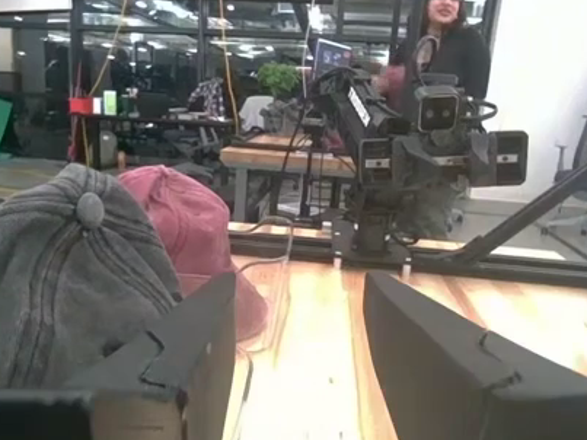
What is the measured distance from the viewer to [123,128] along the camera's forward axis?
4.807 meters

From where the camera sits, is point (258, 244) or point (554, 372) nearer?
point (554, 372)

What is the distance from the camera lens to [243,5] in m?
4.563

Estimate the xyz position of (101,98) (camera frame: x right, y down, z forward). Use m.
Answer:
(-1.833, -1.159, 4.348)

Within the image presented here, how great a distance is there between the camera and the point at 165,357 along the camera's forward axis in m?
0.065

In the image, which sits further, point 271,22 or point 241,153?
point 271,22

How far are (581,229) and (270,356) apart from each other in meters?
4.516

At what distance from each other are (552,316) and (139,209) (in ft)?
1.945

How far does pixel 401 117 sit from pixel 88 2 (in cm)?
487.3

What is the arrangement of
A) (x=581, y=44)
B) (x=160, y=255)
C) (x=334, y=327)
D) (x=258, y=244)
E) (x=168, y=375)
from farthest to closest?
(x=581, y=44), (x=258, y=244), (x=334, y=327), (x=160, y=255), (x=168, y=375)

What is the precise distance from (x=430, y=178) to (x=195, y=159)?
470.3cm

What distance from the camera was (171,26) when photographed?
14.981 feet

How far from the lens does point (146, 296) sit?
217mm

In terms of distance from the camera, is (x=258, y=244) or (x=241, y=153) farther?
(x=241, y=153)

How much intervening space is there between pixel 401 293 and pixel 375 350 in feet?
0.049

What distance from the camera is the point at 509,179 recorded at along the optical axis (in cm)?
56.0

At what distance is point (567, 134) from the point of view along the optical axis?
450.0 centimetres

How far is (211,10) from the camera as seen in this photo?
14.956 ft

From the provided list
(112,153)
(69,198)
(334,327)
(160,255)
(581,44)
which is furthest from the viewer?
(112,153)

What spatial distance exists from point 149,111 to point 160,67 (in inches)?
17.78

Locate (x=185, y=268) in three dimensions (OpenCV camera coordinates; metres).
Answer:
(-0.108, 0.049, 0.465)

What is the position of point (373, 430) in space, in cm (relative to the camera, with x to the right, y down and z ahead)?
(6.5, 17.3, 39.4)

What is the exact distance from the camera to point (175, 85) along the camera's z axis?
15.359 ft
